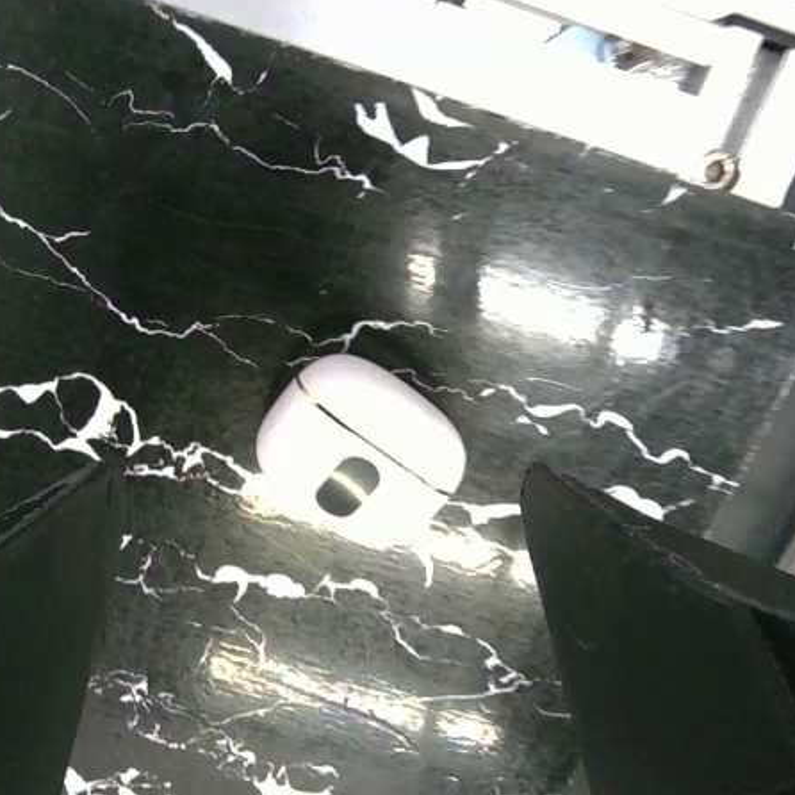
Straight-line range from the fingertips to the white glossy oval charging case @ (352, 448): 3.4 cm.
